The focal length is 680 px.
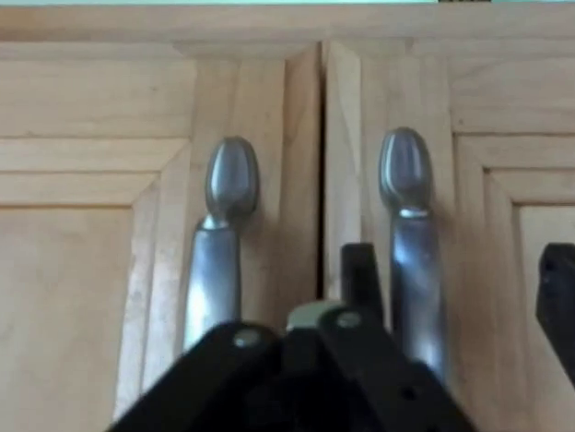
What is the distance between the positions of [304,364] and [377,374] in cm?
2.2

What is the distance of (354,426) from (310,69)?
140mm

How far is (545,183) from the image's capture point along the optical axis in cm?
20.4

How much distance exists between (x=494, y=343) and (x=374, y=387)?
0.103 metres

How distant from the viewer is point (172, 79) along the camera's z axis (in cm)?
22.2

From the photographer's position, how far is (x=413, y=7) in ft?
0.797

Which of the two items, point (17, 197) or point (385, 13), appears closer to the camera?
point (17, 197)

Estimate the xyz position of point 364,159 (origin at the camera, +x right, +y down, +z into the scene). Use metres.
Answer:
(0.024, -0.017, 0.206)

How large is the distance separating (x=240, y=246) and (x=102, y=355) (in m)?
0.058

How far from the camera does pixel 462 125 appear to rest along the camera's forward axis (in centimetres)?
20.7

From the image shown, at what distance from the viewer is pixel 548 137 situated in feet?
0.675

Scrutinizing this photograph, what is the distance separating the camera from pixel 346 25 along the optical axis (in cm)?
23.8

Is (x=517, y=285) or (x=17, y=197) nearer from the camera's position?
(x=517, y=285)

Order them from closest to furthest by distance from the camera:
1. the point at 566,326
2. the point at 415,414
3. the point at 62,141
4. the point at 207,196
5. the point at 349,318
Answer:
the point at 415,414 → the point at 349,318 → the point at 566,326 → the point at 207,196 → the point at 62,141

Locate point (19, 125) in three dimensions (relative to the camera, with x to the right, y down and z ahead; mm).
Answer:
(-85, -29, 225)

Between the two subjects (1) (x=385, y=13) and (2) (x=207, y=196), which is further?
(1) (x=385, y=13)

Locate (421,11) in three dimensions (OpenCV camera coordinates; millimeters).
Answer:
(48, -73, 241)

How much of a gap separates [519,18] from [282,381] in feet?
0.569

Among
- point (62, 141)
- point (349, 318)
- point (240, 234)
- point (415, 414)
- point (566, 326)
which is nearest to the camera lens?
point (415, 414)

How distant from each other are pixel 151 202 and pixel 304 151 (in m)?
0.050

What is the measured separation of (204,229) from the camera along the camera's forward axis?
0.180 metres

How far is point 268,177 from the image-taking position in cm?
20.6

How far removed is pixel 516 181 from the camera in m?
0.204
